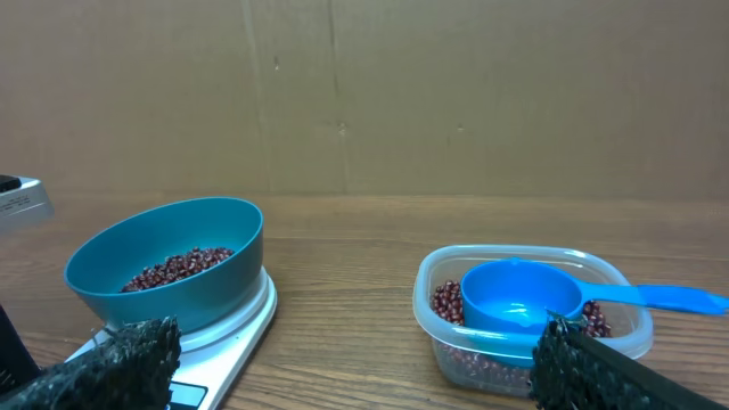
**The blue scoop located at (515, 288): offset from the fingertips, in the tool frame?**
right: 5 in, down: 5 in and forward: 7 in

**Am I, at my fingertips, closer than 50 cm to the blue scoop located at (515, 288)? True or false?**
true

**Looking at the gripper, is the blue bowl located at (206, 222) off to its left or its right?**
left

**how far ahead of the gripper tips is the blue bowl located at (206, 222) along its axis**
12 in

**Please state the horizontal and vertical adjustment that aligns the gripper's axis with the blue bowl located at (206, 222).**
left: 7 in and down: 5 in

